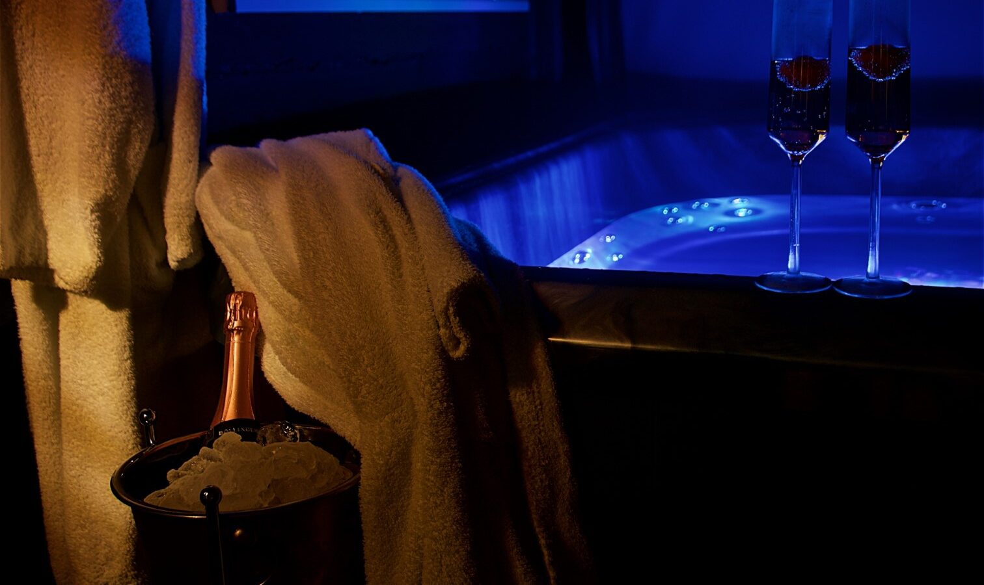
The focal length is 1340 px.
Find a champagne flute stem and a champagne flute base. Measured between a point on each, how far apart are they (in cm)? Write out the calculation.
Champagne flute stem: pixel (874, 218), depth ≈ 123.7 cm
Champagne flute base: pixel (872, 287), depth ≈ 126.2 cm
Difference in the image plane ≈ 6.4 cm
Depth difference = 126.2 − 123.7 = 2.5 cm
Distance = √(difference in the image plane² + depth difference²) = √(6.4² + 2.5²) = 6.9 cm
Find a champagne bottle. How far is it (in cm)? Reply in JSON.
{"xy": [238, 371], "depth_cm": 128.1}
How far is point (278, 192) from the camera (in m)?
1.276
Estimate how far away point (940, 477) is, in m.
1.199
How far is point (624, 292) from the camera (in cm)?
129.4
